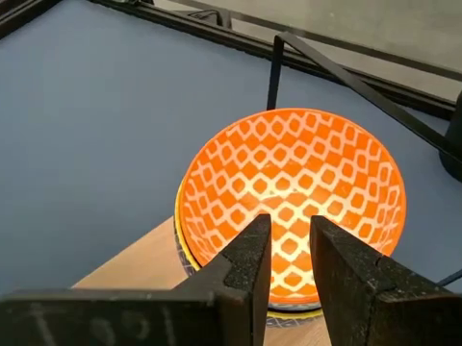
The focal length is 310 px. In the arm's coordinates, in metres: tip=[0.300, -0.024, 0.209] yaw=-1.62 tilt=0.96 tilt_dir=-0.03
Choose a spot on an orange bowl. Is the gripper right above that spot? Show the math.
Orange bowl: pixel (289, 203)
Spot straight below the gripper: (280, 327)
Offset right in the picture ≈ 0.004 m
Offset up in the picture ≈ 0.053 m
Picture right, in the arm's axes = (cos(yaw), sin(yaw)) = (cos(-1.62), sin(-1.62)) = (-0.049, -0.999)
Picture up, in the arm's axes = (-sin(yaw), cos(yaw)) = (0.999, -0.049)
Move = offset right × picture right + offset up × picture up = 0.004 × (-0.049, -0.999) + 0.053 × (0.999, -0.049) = (0.053, -0.007) m
Target = tip + move = (0.300, -0.024) + (0.053, -0.007) = (0.353, -0.031) m
Distance to move = √(0.053² + (-0.007)²) = 0.053 m
Lined up (within 0.02 m)? 0.053 ≥ 0.02, so no
